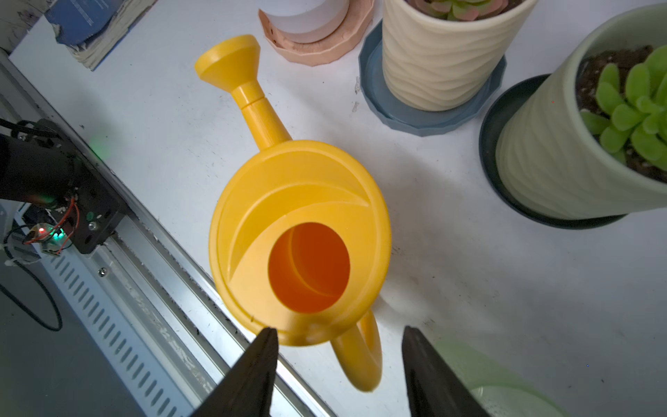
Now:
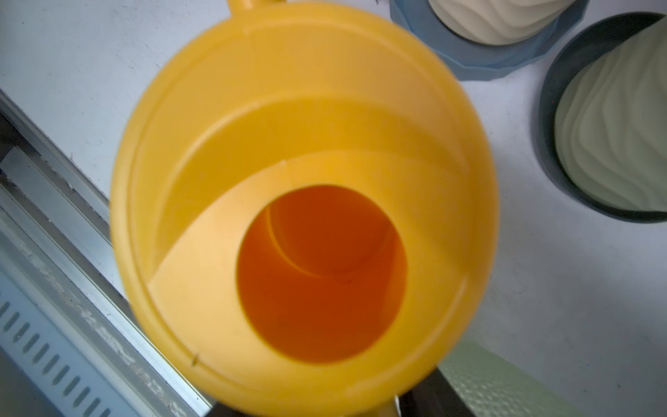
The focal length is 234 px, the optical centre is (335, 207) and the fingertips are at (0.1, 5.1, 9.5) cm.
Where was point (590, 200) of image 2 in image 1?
[534, 215]
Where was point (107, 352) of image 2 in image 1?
[175, 359]
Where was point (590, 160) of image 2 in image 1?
[520, 185]
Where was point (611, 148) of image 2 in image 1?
[526, 176]
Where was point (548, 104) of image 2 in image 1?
[489, 146]
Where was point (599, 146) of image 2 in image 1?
[520, 175]
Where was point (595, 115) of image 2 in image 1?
[512, 153]
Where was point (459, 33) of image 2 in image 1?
[413, 107]
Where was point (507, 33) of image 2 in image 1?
[445, 104]
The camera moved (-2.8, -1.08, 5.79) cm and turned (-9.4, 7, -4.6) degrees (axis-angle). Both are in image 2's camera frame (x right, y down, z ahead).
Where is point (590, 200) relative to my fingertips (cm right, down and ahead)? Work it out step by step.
In image 1: (534, 215)
Lens distortion: small
Corrected for the turn = (534, 215) rotated by (9.4, -7, 4.6) degrees = (490, 191)
Shift in x = 490 - 590 = -100 px
Pixels from centre = 490 - 335 = 155 px
Depth = (focal length · move right - pixels from centre · move ahead) / shift = (234 · (-2.8) - 155 · 5.79) / (-100) = (-655.2 - 897.45) / (-100) = -1552.65 / (-100) = 15.5 cm
Right of the camera = (x - centre x) · depth / focal length = (590 - 335) · 15.5 / 234 = 16.9 cm
Down from the camera = (y - centre y) · depth / focal length = (200 - 207) · 15.5 / 234 = -0.5 cm
From the fingertips = (right, down, depth) - fingertips = (16.9, -0.5, 15.5) - (0.1, 5.1, 9.5) = (16.8, -5.6, 6.0) cm
Is that point where the fingertips would close? no
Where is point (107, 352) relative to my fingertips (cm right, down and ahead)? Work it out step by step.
In image 1: (175, 359)
Lens distortion: small
Corrected for the turn = (175, 359) rotated by (9.4, -7, 4.6) degrees = (135, 307)
Shift in y = 307 - 352 = -45 px
Pixels from centre = 307 - 207 = 100 px
Depth = (focal length · move down - pixels from centre · move ahead) / shift = (234 · (-1.08) - 100 · 5.79) / (-45) = (-252.72 - 579) / (-45) = -831.72 / (-45) = 18.5 cm
Right of the camera ≈ -18.1 cm
Down from the camera ≈ 10.7 cm
From the fingertips = (right, down, depth) - fingertips = (-18.1, 10.7, 18.5) - (0.1, 5.1, 9.5) = (-18.2, 5.6, 9.0) cm
Is that point where the fingertips would close? no
